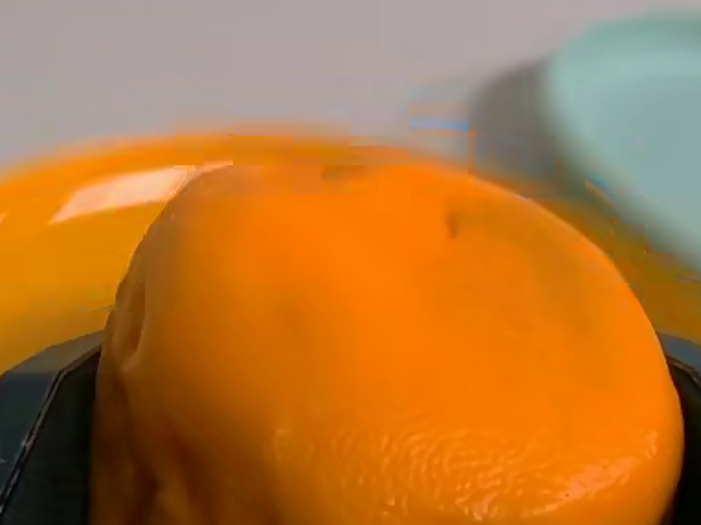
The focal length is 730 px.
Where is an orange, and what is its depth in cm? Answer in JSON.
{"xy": [388, 443], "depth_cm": 6.1}
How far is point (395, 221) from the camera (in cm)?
8.0
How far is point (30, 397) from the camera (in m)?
0.07
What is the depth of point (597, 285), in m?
0.08
